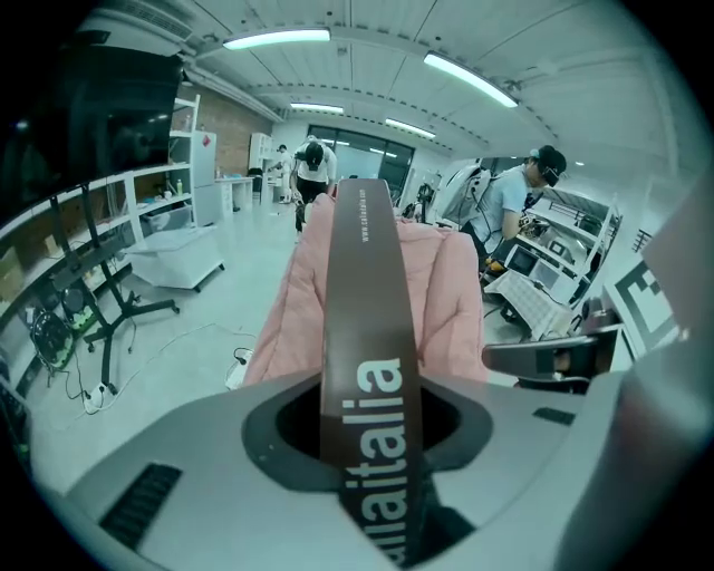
In camera coordinates, the surface at column 431, row 181 has a depth of 4597 millimeters.
The surface at column 230, row 305 is at a depth of 1093 millimeters.
The z-distance from the camera to the surface at column 249, row 318 is 1048 millimeters.
The surface at column 249, row 297 appears at a camera distance of 1211 millimeters.
